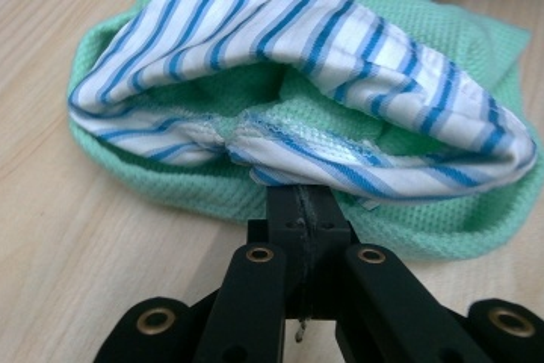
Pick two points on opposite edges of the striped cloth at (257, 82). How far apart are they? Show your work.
Actual size ≈ 11.4 cm
Endpoints: (106, 51), (531, 139)
Apparent size = √((531 − 106)² + (139 − 51)²) = 434 px
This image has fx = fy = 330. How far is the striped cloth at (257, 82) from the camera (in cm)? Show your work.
Depth = focal length × actual size ÷ apparent size = 330 × 11.4 ÷ 434 = 8.7 cm
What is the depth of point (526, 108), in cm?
14.1
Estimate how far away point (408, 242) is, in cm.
9.3
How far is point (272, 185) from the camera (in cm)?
9.1
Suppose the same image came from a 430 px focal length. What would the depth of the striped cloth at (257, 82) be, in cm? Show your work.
Depth = focal length × actual size ÷ apparent size = 430 × 11.4 ÷ 434 = 11.3 cm
